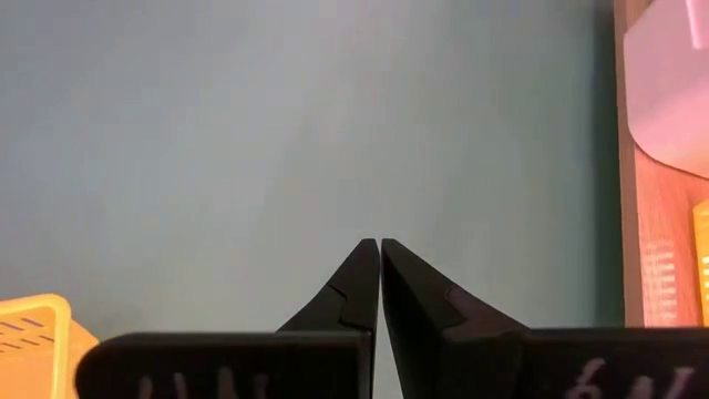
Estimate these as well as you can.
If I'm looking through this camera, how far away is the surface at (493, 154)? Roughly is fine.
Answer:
26 centimeters
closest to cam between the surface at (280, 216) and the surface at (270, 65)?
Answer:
The surface at (280, 216)
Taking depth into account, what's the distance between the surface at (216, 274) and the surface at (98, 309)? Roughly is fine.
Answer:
6 centimeters
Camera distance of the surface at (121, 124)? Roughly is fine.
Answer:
22 centimeters
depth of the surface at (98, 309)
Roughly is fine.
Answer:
18 centimeters
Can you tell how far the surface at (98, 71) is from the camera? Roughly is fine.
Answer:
24 centimeters
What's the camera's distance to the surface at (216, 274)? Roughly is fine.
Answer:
20 centimeters
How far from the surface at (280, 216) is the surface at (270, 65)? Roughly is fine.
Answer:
12 centimeters
